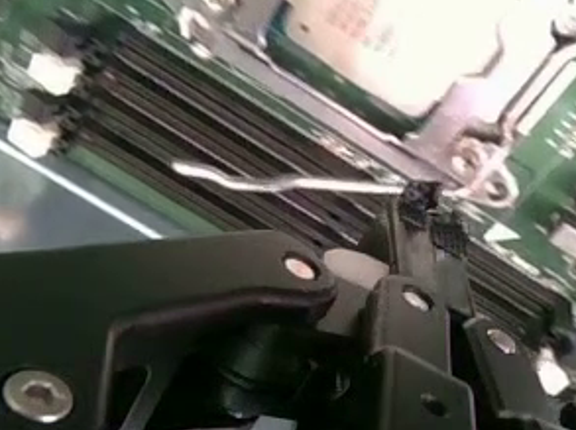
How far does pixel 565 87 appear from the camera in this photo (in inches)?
6.94

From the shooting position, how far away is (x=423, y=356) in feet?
0.343

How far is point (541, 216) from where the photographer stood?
0.639 feet

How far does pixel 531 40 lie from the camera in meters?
0.167

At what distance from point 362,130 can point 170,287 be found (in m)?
0.107

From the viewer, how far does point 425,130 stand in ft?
0.601

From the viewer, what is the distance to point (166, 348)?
0.094m

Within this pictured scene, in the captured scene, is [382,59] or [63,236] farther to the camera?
[63,236]

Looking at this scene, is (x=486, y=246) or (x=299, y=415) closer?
(x=299, y=415)

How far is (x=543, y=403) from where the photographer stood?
10.9 cm

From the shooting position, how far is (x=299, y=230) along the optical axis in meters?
0.215

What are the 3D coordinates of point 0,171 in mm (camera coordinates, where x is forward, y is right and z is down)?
(214, -75, -11)

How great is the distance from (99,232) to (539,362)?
123mm

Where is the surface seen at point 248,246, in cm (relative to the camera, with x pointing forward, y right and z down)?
(11.2, -0.5, 0.5)

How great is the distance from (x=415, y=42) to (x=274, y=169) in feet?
0.176

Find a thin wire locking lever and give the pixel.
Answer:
[291,179]

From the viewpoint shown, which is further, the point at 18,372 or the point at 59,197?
the point at 59,197

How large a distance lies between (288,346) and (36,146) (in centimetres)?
12.0
